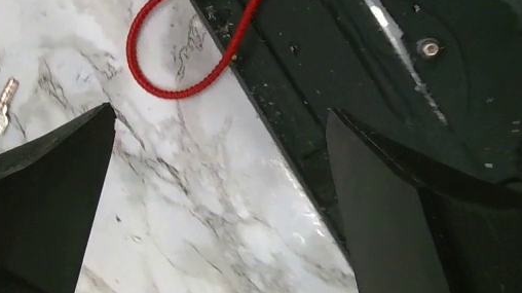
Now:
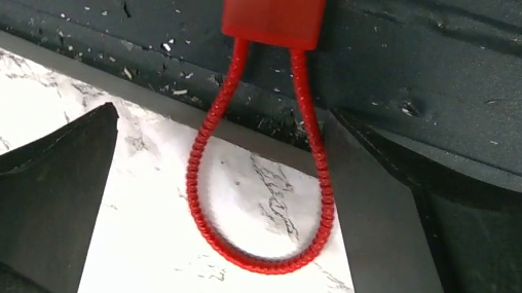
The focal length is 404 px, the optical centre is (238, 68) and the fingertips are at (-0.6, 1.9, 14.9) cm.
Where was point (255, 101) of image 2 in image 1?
out of view
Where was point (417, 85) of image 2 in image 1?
[307, 40]
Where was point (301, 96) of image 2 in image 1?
[250, 6]
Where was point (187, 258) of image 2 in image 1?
[97, 51]
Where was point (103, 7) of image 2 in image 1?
out of view
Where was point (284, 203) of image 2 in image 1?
[189, 54]
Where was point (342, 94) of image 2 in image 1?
[269, 19]
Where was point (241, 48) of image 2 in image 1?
out of view
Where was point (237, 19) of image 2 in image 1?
out of view
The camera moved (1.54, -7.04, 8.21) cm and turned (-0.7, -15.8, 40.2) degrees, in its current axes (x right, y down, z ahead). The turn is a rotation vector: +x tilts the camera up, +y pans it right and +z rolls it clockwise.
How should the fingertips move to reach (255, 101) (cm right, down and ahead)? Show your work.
Same point in image 1: out of view, so can't triangulate
Depth ≈ 16.6 cm
Right of the camera = (x - centre x) × depth / focal length = (255 - 238) × 16.6 / 404 = 0.7 cm
Down from the camera = (y - centre y) × depth / focal length = (101 - 68) × 16.6 / 404 = 1.4 cm
Offset = (right, down, depth) - fingertips = (0.7, 1.4, 16.6) - (-0.6, 1.9, 14.9) = (1.3, -0.5, 1.7) cm
Between the fingers? maybe
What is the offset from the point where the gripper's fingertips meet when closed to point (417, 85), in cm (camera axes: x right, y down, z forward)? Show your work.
Same point in image 1: (307, 40)
Lens distortion: small
Without the rotation = (307, 40) rotated by (0.7, 15.8, -40.2) degrees = (380, -48)
Parallax in y = -48 - 85 = -133 px
Pixels from centre = -48 - 68 = -116 px
Depth = (focal length × move down - pixels from centre × move ahead) / parallax = (404 × (-7.04) - (-116) × 8.21) / (-133) = (-2844.16 - (-952.36)) / (-133) = -1891.8 / (-133) = 14.2 cm
Right of the camera = (x - centre x) × depth / focal length = (417 - 238) × 14.2 / 404 = 6.3 cm
Down from the camera = (y - centre y) × depth / focal length = (85 - 68) × 14.2 / 404 = 0.6 cm
Offset = (right, down, depth) - fingertips = (6.3, 0.6, 14.2) - (-0.6, 1.9, 14.9) = (6.9, -1.3, -0.7) cm
Between the fingers? no
